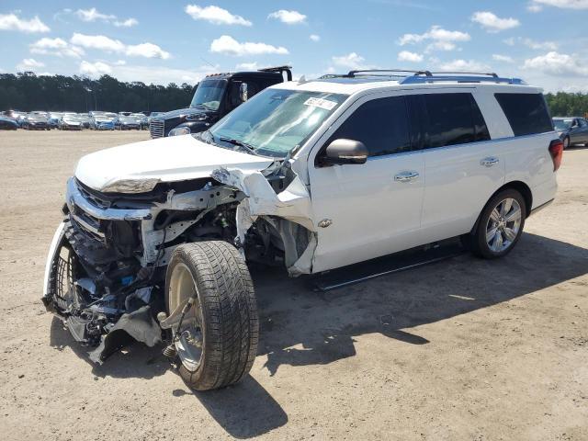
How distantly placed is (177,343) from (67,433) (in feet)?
2.90

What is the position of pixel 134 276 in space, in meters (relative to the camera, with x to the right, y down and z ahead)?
(-1.35, 0.47, 4.14)

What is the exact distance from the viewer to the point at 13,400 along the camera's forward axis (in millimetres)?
3270

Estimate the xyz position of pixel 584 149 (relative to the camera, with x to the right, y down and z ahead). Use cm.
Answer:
(1307, -320, 2206)

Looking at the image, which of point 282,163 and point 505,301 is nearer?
point 282,163

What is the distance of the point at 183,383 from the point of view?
3471 millimetres

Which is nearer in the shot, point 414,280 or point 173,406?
point 173,406

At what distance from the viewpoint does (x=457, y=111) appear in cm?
528

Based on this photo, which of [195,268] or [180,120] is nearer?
[195,268]

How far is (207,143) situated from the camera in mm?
4965

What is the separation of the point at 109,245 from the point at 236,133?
170 cm

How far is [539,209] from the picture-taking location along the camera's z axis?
6.22 meters

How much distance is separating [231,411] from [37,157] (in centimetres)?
1590

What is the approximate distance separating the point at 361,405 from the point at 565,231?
5.71 meters

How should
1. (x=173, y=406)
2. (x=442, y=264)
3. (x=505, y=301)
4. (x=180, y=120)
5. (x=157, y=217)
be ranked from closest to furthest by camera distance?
(x=173, y=406), (x=157, y=217), (x=505, y=301), (x=442, y=264), (x=180, y=120)

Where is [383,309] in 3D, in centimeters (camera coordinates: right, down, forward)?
(85, 84, 466)

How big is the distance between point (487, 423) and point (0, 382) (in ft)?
10.9

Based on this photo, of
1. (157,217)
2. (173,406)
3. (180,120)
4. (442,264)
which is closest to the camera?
(173,406)

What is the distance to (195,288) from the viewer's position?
3.34 m

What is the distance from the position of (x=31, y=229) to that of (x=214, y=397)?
501 centimetres

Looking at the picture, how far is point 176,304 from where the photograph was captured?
3688mm

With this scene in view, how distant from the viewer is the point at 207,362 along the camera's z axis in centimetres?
313

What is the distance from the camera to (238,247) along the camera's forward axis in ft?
12.7
